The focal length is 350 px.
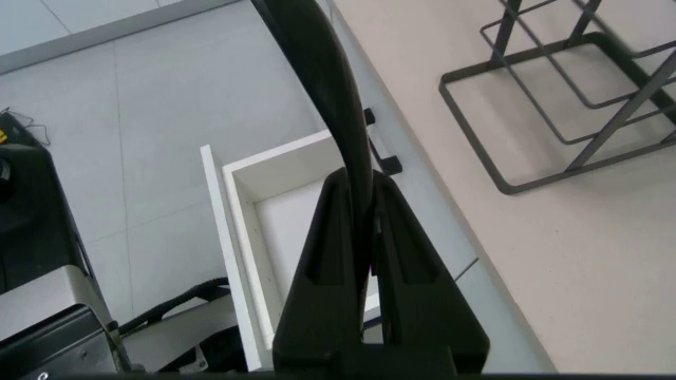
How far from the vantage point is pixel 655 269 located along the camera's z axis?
0.22m

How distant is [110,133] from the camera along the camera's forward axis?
144.3 centimetres

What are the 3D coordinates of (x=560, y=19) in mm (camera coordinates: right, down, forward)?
(187, -141, 286)

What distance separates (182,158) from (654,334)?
1.37 meters

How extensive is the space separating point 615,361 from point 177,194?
1.28 meters

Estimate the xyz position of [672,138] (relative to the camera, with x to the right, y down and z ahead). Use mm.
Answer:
(232, -34, 237)

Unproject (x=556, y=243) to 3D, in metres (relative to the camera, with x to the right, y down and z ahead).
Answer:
(0.149, 0.037, 0.233)

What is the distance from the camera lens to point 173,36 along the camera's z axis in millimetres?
1619

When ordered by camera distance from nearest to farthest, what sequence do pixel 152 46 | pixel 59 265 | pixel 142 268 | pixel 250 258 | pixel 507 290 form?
1. pixel 507 290
2. pixel 59 265
3. pixel 250 258
4. pixel 142 268
5. pixel 152 46

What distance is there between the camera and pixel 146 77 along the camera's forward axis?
1540 millimetres

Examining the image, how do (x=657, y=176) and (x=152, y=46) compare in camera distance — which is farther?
(x=152, y=46)

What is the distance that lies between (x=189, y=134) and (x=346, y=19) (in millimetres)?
1188

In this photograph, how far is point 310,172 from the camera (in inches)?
27.71

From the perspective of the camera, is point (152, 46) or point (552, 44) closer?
point (552, 44)

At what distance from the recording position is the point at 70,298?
35.9 centimetres

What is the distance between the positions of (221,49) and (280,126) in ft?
1.76

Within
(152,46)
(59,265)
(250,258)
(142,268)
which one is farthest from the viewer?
(152,46)

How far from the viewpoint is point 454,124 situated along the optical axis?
0.879 feet

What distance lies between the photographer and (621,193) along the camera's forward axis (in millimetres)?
237

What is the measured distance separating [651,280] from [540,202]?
3.09 inches

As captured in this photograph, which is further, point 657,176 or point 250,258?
point 250,258

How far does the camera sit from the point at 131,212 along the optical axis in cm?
125.1

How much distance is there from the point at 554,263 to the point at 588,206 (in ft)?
0.16
